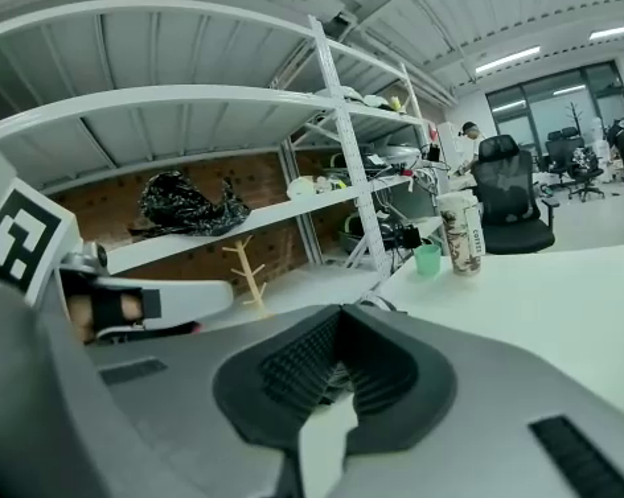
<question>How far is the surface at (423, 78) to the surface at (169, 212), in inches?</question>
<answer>About 146.4 inches</answer>
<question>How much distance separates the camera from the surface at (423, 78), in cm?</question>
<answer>About 212.8 centimetres</answer>
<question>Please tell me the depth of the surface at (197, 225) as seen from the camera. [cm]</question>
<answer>About 49.3 centimetres</answer>
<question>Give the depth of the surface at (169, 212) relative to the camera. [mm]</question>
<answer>About 470 millimetres</answer>
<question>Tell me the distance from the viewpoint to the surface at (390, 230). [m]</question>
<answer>About 1.146 metres</answer>
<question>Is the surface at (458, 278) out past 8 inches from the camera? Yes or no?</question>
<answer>Yes</answer>
